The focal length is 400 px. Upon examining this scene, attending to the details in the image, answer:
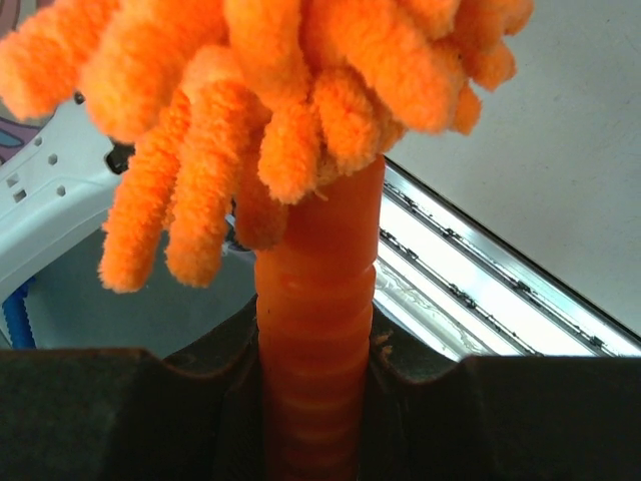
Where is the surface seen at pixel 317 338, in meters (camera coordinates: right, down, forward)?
(0.000, 0.019, 0.079)

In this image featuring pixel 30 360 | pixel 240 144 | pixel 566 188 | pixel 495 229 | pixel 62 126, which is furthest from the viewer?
pixel 495 229

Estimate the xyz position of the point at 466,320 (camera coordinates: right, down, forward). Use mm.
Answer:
(104, 53, 280)

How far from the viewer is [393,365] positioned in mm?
77

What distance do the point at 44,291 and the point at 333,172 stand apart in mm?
599

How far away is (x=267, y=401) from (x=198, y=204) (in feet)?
0.167

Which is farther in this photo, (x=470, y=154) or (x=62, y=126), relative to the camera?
(x=470, y=154)

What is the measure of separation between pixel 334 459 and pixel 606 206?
0.233m

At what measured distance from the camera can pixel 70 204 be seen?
0.737 ft

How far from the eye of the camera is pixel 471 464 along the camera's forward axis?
1.40 inches

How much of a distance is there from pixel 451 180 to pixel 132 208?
250mm

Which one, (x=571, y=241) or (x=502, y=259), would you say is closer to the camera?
(x=571, y=241)

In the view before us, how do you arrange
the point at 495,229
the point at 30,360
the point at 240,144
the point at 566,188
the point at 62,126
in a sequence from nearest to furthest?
the point at 30,360
the point at 240,144
the point at 62,126
the point at 566,188
the point at 495,229

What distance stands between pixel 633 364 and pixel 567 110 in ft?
0.845

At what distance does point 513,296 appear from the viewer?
10.45 inches

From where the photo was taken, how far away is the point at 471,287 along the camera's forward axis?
278 mm

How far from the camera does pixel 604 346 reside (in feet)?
0.807

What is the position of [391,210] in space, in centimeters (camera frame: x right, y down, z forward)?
(5.4, -2.6, 29.9)

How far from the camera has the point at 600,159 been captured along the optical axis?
0.770 ft

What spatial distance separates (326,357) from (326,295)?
1.4 cm

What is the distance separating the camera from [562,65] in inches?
9.41

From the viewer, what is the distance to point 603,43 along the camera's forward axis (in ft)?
0.751
